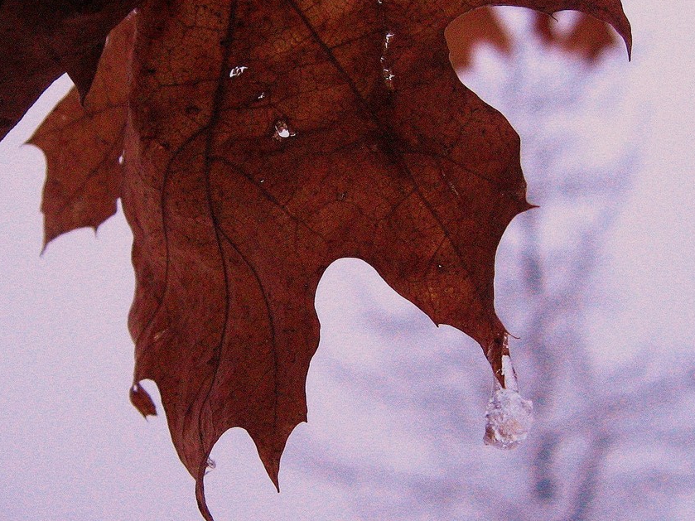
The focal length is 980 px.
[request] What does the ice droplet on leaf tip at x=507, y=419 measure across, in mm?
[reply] Looks like 9 millimetres.
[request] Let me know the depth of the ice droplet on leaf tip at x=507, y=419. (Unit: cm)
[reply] I'd say 19.3 centimetres.
